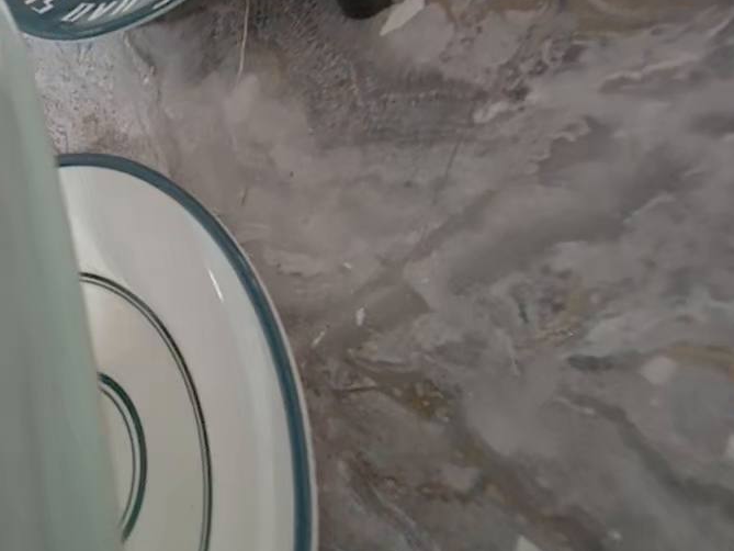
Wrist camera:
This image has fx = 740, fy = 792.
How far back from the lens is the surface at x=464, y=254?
19.8 centimeters.
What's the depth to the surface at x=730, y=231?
18.1 centimeters.
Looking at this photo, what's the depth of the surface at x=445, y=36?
21.3 centimeters.
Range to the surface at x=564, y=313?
18.7 centimeters.
